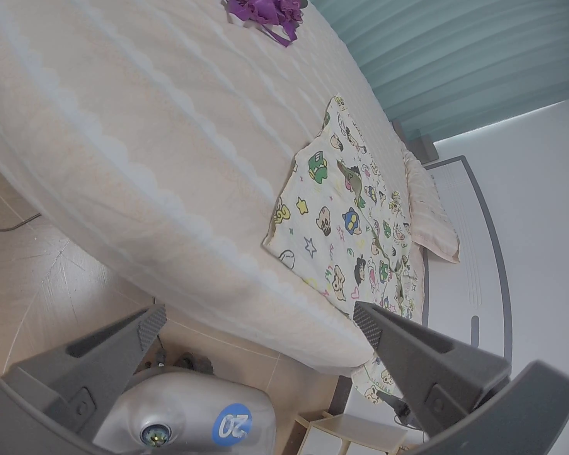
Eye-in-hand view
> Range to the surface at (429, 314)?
0.873 m
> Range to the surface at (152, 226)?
0.129 m
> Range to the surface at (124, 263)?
0.162 m
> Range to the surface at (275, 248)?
0.190 m
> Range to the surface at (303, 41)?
0.395 m
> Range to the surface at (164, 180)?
0.129 m
